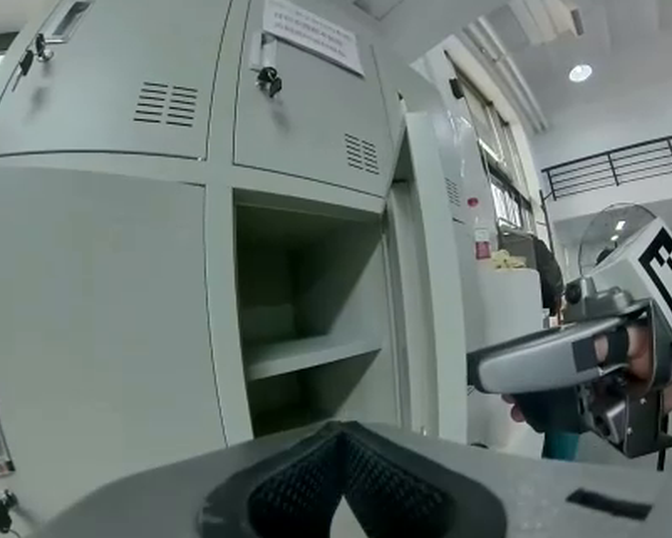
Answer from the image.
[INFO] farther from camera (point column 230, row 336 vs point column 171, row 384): Point column 230, row 336
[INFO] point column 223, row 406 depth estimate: 22.4 centimetres
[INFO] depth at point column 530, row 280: 74.8 centimetres
